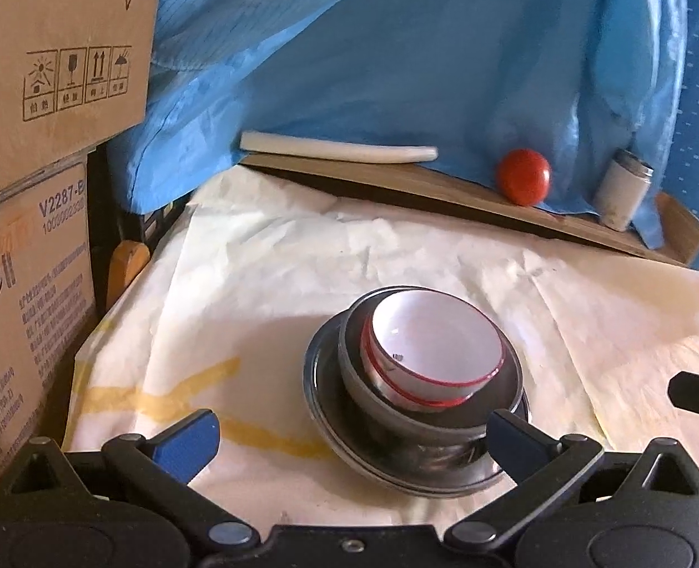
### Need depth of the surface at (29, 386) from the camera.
0.193m.

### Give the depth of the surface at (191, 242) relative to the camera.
0.358m.

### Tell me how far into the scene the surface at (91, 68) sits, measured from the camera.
0.151m.

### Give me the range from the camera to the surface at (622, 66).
0.336m.

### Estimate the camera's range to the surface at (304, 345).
0.319m.

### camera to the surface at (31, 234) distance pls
0.187m.

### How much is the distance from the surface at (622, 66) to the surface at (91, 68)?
0.480m.

